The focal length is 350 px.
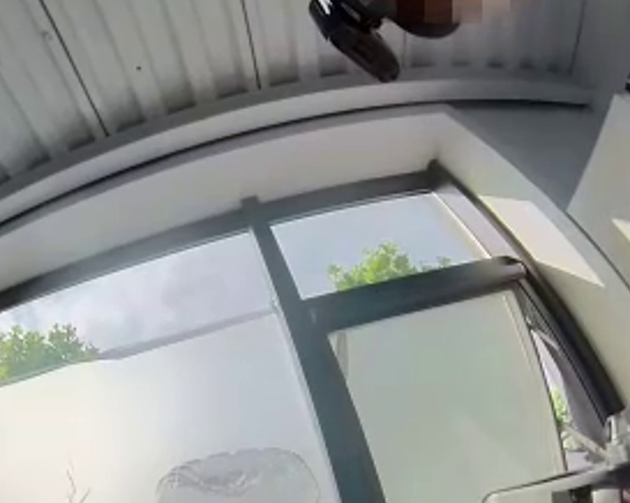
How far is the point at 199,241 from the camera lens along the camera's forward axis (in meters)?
1.558

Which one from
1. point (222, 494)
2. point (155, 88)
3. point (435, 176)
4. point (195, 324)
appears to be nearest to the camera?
point (222, 494)

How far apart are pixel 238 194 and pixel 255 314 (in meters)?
0.610

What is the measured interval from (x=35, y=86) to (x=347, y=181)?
1424 millimetres

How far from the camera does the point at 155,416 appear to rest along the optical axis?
37.11 inches

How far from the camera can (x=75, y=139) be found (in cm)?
142.3

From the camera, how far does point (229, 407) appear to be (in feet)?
3.225

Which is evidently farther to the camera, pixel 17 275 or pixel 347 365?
pixel 17 275

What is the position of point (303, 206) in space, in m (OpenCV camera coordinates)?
(-0.049, -0.204, 1.694)

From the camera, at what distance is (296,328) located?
112.7 cm

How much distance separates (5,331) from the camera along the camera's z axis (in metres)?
1.215

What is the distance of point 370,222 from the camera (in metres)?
1.702

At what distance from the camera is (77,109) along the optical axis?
1360mm

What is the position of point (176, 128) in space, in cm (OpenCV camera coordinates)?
(-53.0, -54.0, 143.5)

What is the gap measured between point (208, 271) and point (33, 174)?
95.2cm

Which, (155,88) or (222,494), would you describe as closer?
(222,494)

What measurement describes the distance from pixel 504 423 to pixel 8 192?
2.111 meters

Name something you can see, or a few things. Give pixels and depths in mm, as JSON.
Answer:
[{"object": "bottle", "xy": [245, 499], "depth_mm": 324}]
